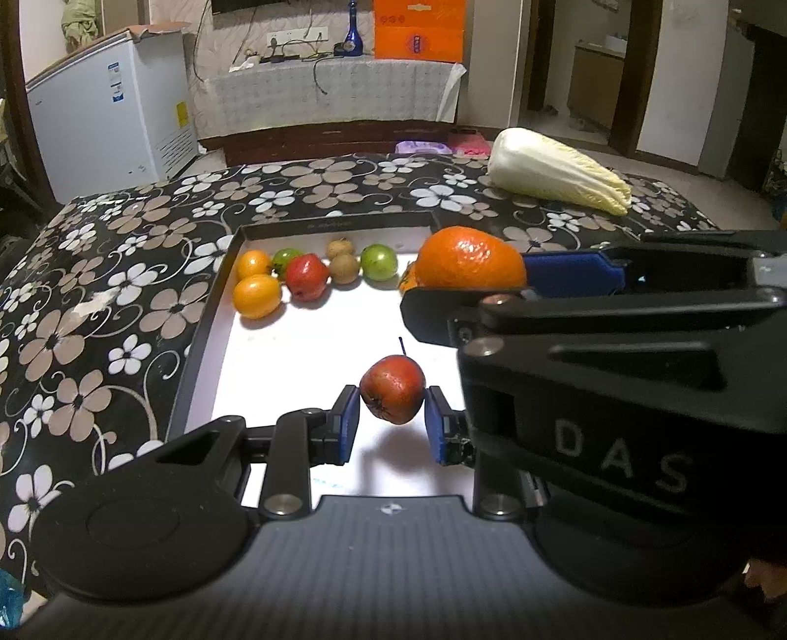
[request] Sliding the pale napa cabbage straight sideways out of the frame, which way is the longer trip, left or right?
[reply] left
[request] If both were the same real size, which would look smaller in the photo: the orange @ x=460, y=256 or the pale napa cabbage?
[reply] the pale napa cabbage
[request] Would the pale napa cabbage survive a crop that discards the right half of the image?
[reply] no
